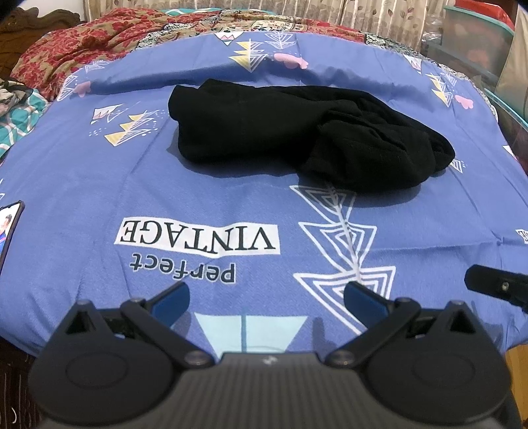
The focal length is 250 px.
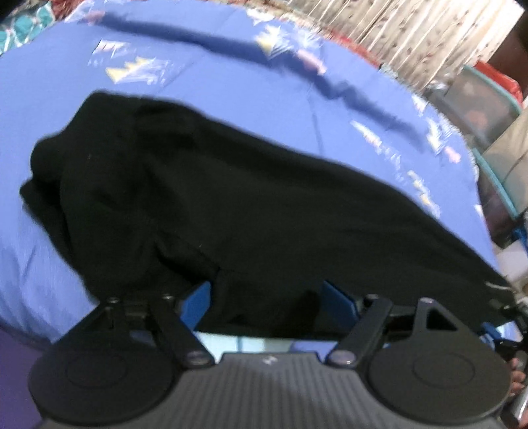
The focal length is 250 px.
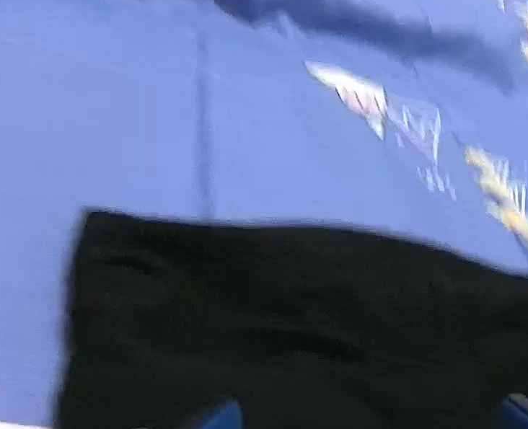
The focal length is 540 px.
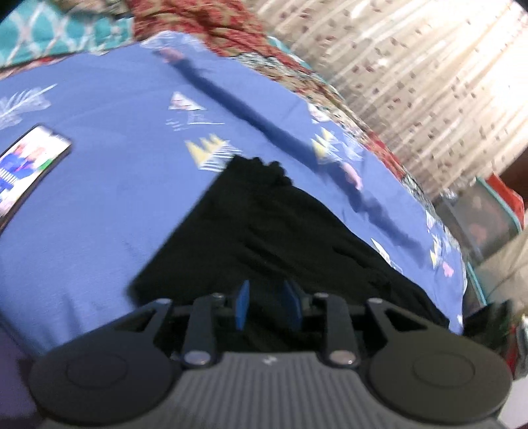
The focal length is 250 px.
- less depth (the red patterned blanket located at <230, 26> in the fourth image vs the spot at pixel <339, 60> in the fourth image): the red patterned blanket located at <230, 26> in the fourth image
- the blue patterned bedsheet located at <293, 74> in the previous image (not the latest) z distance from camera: 48.7 centimeters
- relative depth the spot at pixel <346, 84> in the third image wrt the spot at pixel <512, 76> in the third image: -13.6 centimeters
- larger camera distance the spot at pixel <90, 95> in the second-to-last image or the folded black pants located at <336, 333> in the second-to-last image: the spot at pixel <90, 95> in the second-to-last image
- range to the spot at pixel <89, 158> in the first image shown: 30.2 centimeters
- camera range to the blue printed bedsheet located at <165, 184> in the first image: 28.0 centimeters
